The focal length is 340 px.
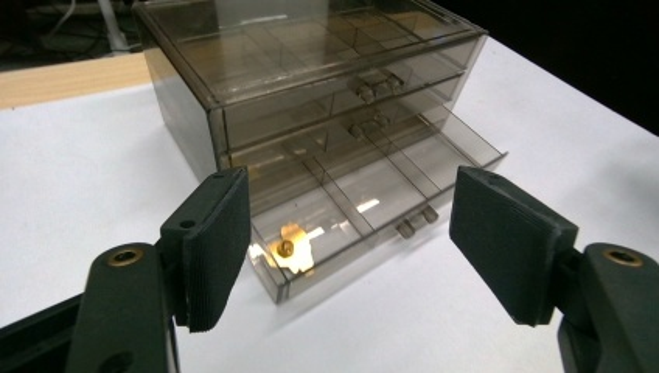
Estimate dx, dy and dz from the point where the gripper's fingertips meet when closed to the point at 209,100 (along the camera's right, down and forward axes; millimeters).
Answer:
(-70, -49, 54)

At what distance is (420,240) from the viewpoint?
0.820 ft

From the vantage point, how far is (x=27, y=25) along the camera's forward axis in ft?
4.435

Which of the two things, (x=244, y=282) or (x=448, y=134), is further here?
(x=448, y=134)

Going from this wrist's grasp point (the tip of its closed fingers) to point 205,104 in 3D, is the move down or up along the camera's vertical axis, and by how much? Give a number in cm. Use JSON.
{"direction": "up", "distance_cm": 4.6}

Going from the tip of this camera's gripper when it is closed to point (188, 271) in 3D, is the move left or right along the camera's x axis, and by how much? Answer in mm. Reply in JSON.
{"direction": "left", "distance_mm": 40}

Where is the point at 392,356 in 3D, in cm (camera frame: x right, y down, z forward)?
(3.8, 10.1, 19.8)

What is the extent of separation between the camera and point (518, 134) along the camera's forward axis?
0.361 metres

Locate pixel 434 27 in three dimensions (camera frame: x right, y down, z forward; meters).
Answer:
(0.087, -0.130, 0.273)

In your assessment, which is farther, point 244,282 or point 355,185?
point 355,185

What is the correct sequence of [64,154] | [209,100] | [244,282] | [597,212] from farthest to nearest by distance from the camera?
[597,212]
[64,154]
[244,282]
[209,100]

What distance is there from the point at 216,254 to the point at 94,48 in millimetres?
1882

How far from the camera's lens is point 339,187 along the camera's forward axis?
27.1 centimetres

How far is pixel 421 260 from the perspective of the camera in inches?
9.42

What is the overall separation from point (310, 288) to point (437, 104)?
191 mm

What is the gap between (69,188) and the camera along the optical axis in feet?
0.803

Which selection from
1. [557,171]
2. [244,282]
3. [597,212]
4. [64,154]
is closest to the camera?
[244,282]

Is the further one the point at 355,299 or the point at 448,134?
the point at 448,134

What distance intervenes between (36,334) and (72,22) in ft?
6.985

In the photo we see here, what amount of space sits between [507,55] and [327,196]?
1.309 feet

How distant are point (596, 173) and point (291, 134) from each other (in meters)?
0.321

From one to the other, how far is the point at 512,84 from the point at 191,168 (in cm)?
40.0

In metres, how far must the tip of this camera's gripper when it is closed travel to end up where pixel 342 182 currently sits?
0.162

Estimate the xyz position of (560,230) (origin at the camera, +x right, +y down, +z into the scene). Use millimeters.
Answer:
(49, 10, 71)

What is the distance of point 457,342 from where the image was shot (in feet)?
0.678

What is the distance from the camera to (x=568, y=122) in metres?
0.394

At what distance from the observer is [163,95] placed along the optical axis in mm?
246
